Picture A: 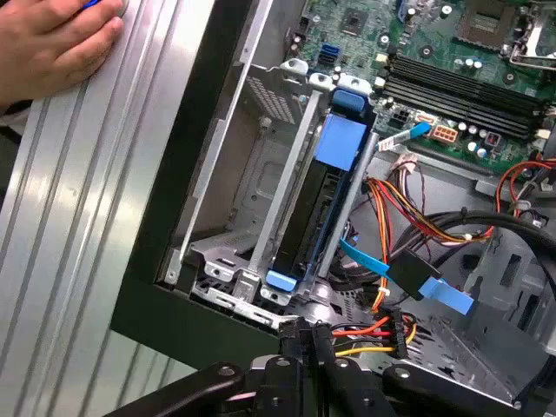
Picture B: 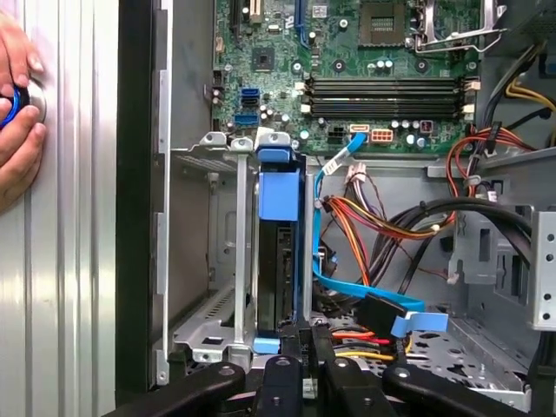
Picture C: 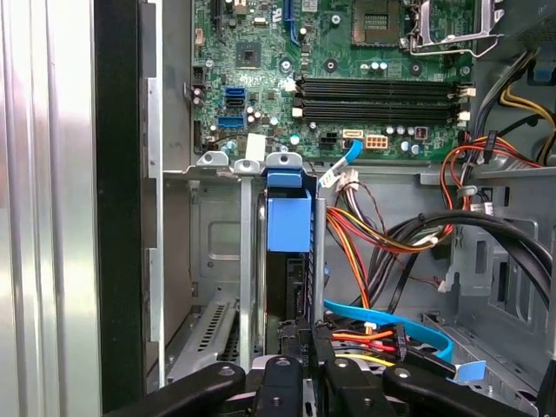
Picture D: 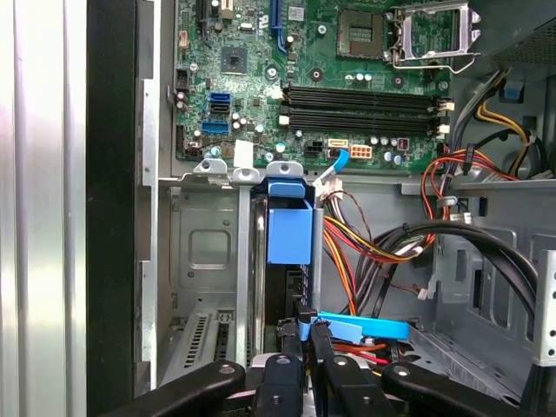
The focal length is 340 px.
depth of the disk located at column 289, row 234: 16.3 cm
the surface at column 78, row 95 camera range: 13.5 cm
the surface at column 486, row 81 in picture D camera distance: 31.0 cm
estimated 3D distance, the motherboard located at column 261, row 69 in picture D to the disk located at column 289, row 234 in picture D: 18.9 cm
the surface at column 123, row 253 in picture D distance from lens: 14.0 cm
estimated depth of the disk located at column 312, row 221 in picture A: 19.5 cm
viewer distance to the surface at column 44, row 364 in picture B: 37.6 cm
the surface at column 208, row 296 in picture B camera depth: 34.2 cm
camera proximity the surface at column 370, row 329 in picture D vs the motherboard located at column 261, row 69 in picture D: The surface at column 370, row 329 in picture D
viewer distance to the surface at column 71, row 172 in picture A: 38.6 cm
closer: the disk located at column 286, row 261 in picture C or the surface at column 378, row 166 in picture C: The disk located at column 286, row 261 in picture C
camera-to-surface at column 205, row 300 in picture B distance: 32.3 cm
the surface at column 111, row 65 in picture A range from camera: 37.6 cm
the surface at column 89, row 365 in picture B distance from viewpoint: 37.3 cm
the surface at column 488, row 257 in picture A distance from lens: 26.9 cm
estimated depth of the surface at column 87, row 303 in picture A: 38.7 cm
